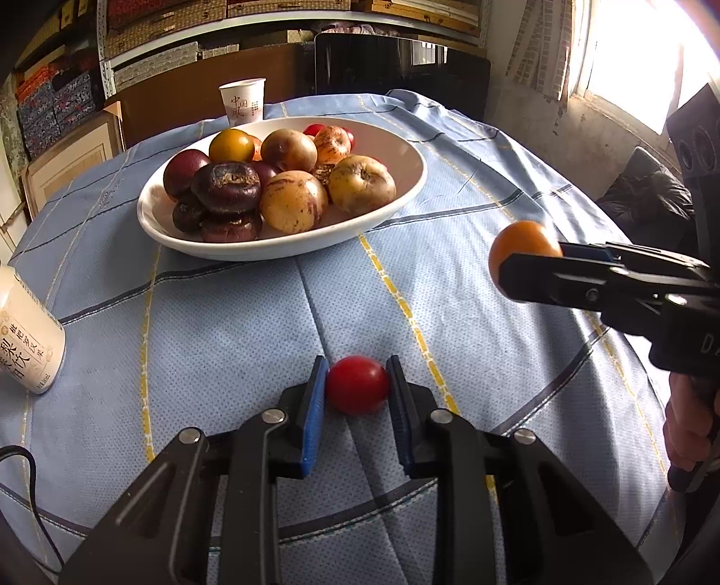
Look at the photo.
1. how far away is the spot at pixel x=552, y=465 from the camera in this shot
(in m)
I'd say 0.050 m.
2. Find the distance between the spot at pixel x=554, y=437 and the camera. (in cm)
Roughly 11.1 cm.
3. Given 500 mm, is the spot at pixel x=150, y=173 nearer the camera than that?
Yes
